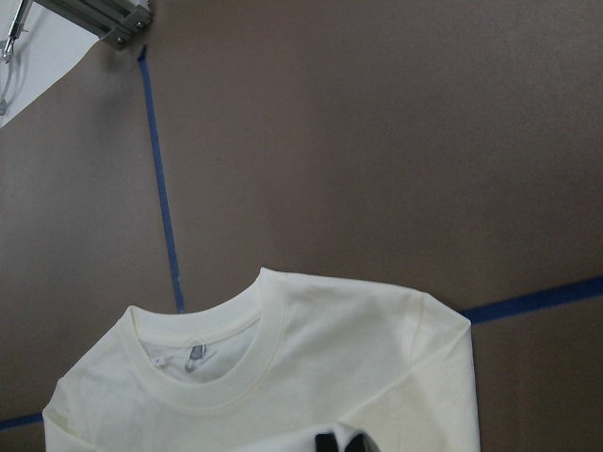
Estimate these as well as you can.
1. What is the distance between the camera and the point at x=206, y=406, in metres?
Approximately 0.37 m.
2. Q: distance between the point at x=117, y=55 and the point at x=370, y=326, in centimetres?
Approximately 42 cm.
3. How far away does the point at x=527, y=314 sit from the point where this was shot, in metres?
Approximately 0.26 m.
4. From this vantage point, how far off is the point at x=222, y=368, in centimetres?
Approximately 36 cm.
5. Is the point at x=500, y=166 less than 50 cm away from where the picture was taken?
Yes.
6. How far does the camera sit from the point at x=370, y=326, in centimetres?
Approximately 30 cm.
